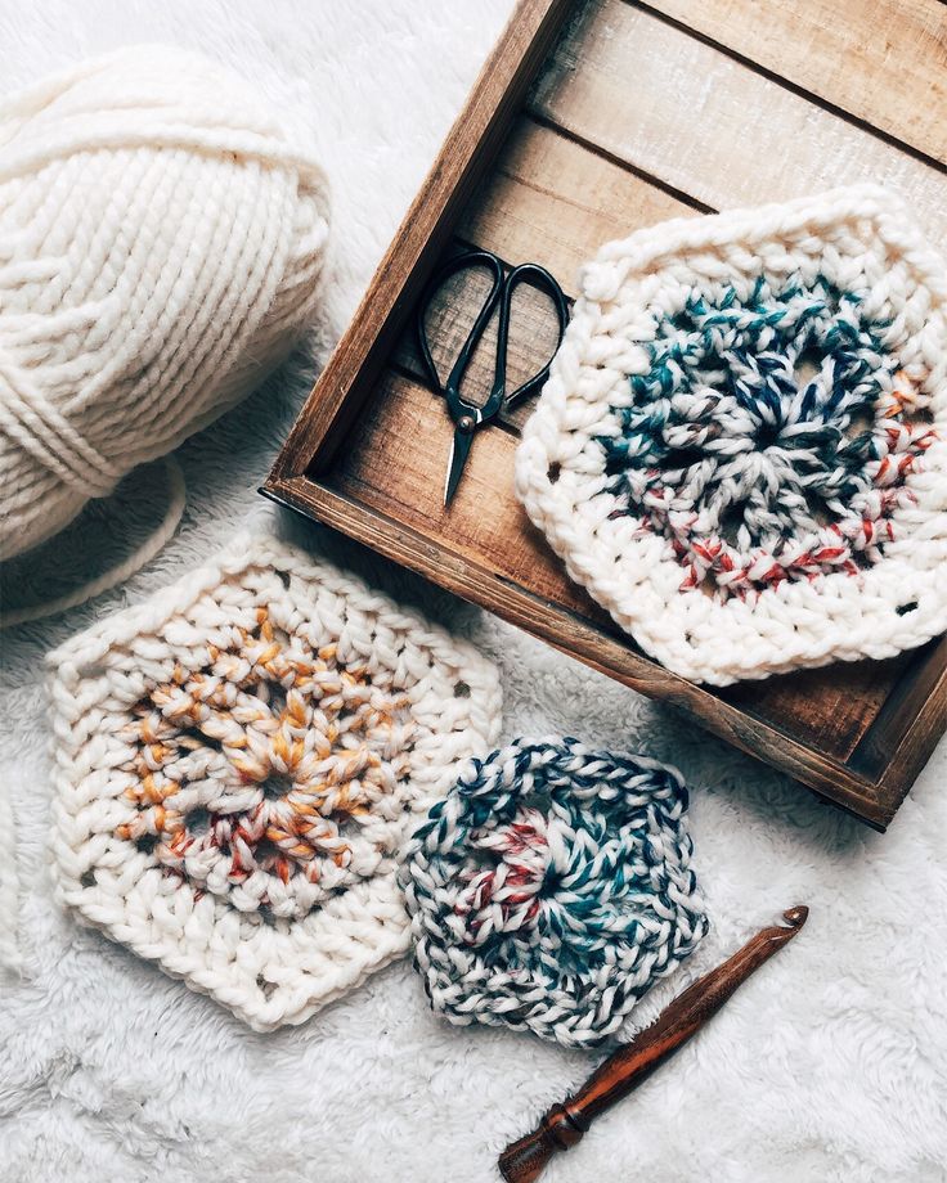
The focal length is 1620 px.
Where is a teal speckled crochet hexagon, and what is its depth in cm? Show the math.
Position in the image: (553, 890)
Edge pixels: (448, 1016), (659, 764)
Apparent size = √((659 - 448)² + (1016 - 764)²) = 329 px
True size ≈ 14.2 cm
Distance = focal length · true size / apparent size = 1620 · 14.2 / 329 = 69.9 cm
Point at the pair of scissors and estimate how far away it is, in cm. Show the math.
Position in the image: (458, 369)
Edge pixels: (445, 503), (499, 259)
Apparent size = √((499 - 445)² + (503 - 259)²) = 250 px
True size ≈ 10.5 cm
Distance = focal length · true size / apparent size = 1620 · 10.5 / 250 = 68.0 cm
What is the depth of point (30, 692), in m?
0.724
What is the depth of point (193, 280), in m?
0.635
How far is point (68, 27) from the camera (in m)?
0.726
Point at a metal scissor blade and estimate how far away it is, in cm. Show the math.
Position in the image: (457, 462)
Edge pixels: (445, 505), (465, 431)
Apparent size = √((465 - 445)² + (505 - 431)²) = 77 px
True size ≈ 3.2 cm
Distance = focal length · true size / apparent size = 1620 · 3.2 / 77 = 67.3 cm
